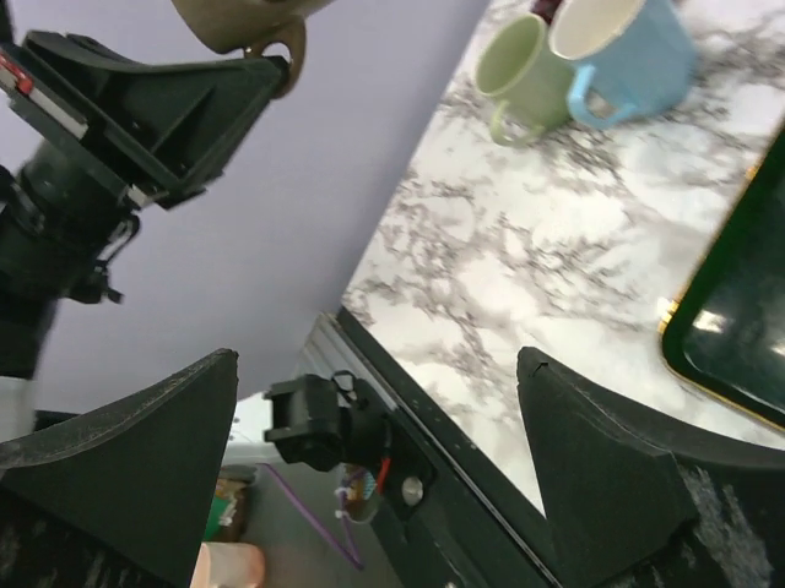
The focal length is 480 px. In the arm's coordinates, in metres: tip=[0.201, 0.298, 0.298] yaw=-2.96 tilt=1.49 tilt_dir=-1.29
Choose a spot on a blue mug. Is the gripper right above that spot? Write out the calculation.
Blue mug: pixel (631, 52)
Where the gripper would land: (727, 478)
Error right in the image ≈ 0.068 m (measured parallel to the ground, though from here the point appears left of the landing spot)
Error up in the image ≈ 0.282 m
Image right, in the arm's axes = (cos(yaw), sin(yaw)) = (cos(-2.96), sin(-2.96)) = (-0.984, -0.181)
Image up, in the arm's axes = (-sin(yaw), cos(yaw)) = (0.181, -0.984)
Move = error right × image right + error up × image up = 0.068 × (-0.984, -0.181) + 0.282 × (0.181, -0.984) = (-0.016, -0.290) m
Goal = tip + move = (0.201, 0.298) + (-0.016, -0.290) = (0.185, 0.008) m
Length of the move = √((-0.016)² + (-0.290)²) = 0.290 m
Lined up (within 0.02 m)? 0.290 ≥ 0.02, so no
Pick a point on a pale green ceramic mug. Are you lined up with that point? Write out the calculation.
Pale green ceramic mug: pixel (521, 76)
Where the gripper would land: (727, 478)
Error right in the image ≈ -0.021 m
Error up in the image ≈ 0.358 m
Image right, in the arm's axes = (cos(yaw), sin(yaw)) = (cos(-2.96), sin(-2.96)) = (-0.984, -0.181)
Image up, in the arm's axes = (-sin(yaw), cos(yaw)) = (0.181, -0.984)
Move = error right × image right + error up × image up = -0.021 × (-0.984, -0.181) + 0.358 × (0.181, -0.984) = (0.085, -0.348) m
Goal = tip + move = (0.201, 0.298) + (0.085, -0.348) = (0.286, -0.050) m
Length of the move = √(0.085² + (-0.348)²) = 0.358 m
Lined up (within 0.02 m)? 0.358 ≥ 0.02, so no
